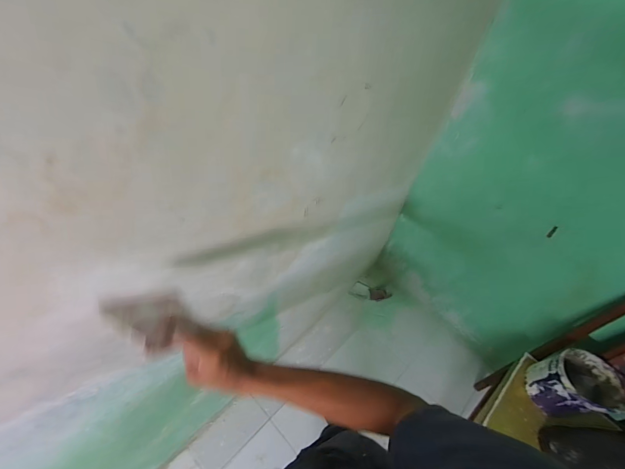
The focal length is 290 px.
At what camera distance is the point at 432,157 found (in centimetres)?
112.9

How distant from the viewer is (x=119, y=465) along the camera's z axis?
0.907m

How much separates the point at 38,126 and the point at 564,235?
1.263m

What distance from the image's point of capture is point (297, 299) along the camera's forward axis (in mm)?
1019

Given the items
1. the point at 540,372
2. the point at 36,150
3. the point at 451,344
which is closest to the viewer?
the point at 36,150

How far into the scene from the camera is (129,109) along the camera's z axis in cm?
30.7

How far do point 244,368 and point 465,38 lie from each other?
3.510ft

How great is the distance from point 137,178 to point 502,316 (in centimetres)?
150.6

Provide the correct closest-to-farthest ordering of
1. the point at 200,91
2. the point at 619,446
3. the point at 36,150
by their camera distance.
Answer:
the point at 36,150
the point at 200,91
the point at 619,446

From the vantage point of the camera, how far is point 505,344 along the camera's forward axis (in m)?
1.369

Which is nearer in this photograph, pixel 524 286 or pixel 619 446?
pixel 619 446

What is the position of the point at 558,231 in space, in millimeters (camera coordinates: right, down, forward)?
(805, -7, 962)

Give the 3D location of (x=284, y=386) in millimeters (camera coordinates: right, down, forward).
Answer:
(-40, 216, 413)

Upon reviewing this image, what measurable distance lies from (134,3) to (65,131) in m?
0.131

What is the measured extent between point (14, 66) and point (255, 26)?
9.75 inches

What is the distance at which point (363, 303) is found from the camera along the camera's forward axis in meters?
1.596

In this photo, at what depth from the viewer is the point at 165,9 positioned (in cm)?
28.3

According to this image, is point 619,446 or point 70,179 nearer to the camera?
point 70,179

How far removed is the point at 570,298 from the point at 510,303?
0.780 ft

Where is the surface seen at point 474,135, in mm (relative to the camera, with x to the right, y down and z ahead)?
(519, -313, 949)

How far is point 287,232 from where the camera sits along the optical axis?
706mm

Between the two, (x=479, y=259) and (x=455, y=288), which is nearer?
(x=479, y=259)

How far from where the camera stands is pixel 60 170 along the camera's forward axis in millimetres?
298
